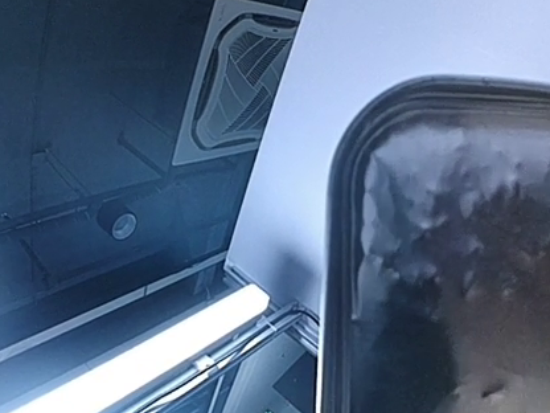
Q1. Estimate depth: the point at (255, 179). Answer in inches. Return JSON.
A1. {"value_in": 33.3}

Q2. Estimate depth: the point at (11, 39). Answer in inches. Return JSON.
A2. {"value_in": 69.7}

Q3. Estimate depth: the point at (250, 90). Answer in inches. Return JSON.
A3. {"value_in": 98.9}

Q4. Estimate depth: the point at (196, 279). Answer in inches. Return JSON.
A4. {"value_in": 133.1}

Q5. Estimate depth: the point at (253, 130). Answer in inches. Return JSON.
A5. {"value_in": 108.0}

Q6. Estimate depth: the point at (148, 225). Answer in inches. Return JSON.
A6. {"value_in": 118.6}

